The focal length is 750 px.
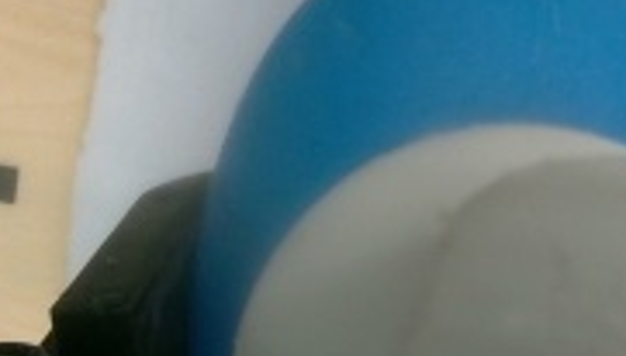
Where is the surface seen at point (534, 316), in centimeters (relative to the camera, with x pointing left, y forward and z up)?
(-1.7, 5.6, -1.0)

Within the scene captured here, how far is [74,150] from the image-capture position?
0.434 metres

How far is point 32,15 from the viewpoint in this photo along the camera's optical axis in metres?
0.429

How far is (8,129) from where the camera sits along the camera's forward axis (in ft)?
1.437

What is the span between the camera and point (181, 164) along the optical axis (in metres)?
0.413

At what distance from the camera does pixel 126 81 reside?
1.349 feet

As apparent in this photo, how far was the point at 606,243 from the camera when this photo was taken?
0.187 ft

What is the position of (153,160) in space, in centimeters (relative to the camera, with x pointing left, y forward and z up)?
(8.6, 41.4, 0.9)

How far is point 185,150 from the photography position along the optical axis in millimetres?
412

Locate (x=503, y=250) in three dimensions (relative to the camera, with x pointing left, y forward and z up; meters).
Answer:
(-0.015, 0.057, -0.006)

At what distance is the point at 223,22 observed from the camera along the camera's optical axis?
40.2 cm

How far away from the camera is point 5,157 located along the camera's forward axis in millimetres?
440
